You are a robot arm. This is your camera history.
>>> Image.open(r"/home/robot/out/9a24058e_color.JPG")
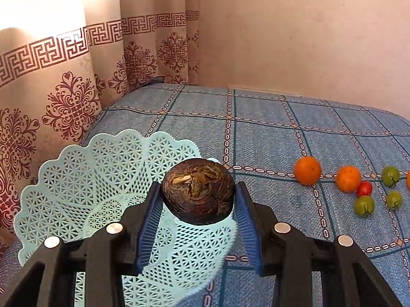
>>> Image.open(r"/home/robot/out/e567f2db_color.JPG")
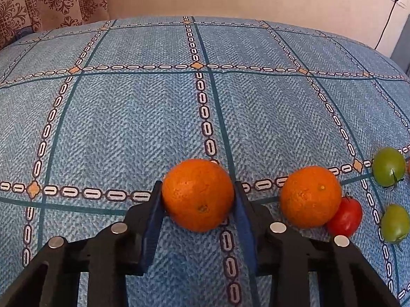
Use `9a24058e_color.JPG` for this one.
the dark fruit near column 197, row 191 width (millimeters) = 40
